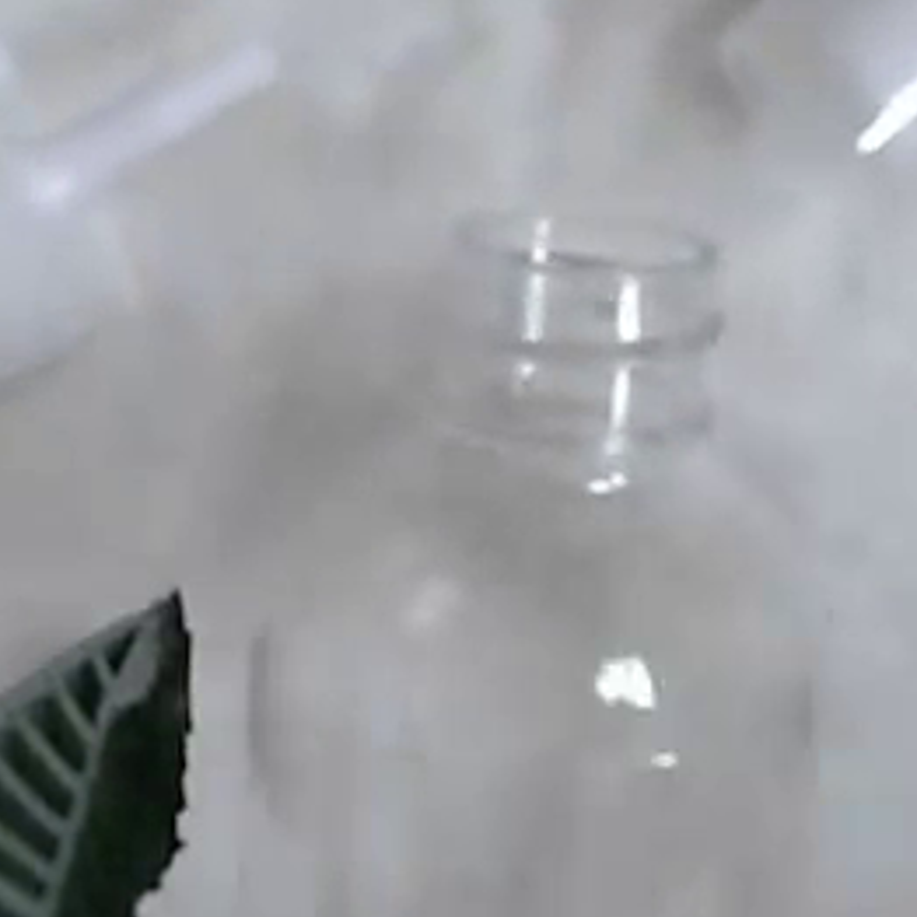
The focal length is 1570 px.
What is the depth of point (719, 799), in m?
0.147
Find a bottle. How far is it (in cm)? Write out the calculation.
Position in the image: (530, 726)
Edge pixels: (249, 725), (805, 753)
Apparent size = √((805 − 249)² + (753 − 725)²) = 557 px
Real size ≈ 5.1 cm
Distance from the camera = focal length × real size / apparent size = 1570 × 5.1 / 557 = 14.4 cm
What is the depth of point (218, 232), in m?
0.130
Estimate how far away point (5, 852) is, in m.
0.101
